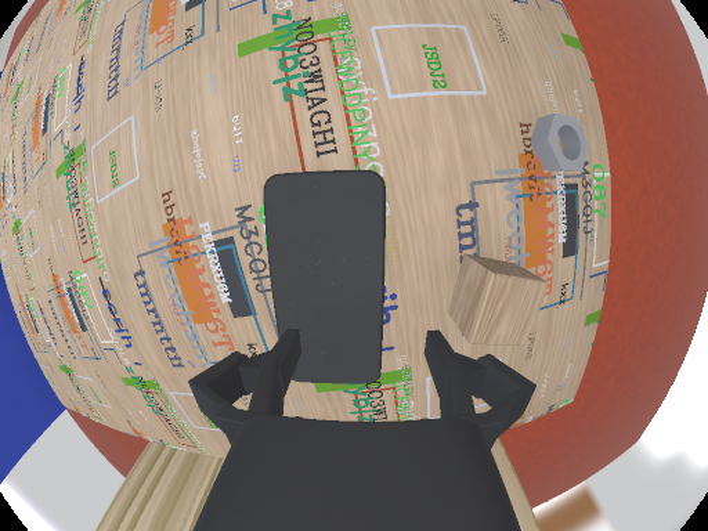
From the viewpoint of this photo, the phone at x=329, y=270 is 15.8 cm away.
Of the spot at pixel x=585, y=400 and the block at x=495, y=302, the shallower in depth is the block at x=495, y=302.
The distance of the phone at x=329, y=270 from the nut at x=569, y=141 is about 19.6 cm.
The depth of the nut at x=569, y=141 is 12.9 cm.
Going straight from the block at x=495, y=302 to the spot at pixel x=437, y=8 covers 19.9 cm.
